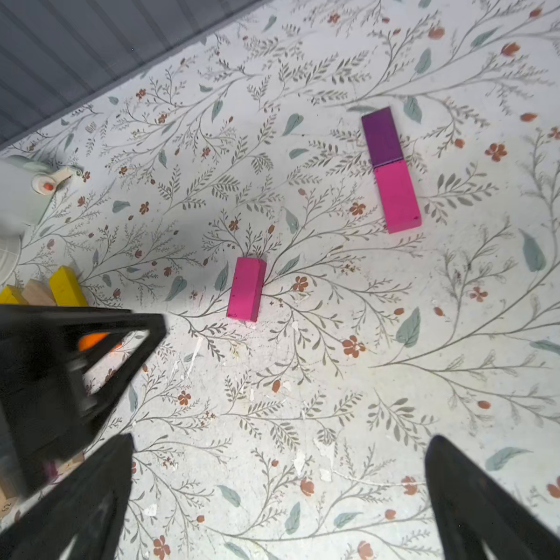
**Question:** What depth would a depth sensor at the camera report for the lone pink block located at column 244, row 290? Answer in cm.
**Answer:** about 32.1 centimeters

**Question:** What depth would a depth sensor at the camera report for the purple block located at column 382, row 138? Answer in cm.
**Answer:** about 31.2 centimeters

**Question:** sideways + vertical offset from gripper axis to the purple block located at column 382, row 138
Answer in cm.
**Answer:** right 9.8 centimeters, then up 6.1 centimeters

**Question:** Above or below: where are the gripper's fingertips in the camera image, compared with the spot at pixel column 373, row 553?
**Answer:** above

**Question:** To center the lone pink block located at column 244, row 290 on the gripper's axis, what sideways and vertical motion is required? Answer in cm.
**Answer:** left 3.9 centimeters, then down 6.9 centimeters

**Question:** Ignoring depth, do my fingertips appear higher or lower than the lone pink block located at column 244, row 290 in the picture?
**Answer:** lower

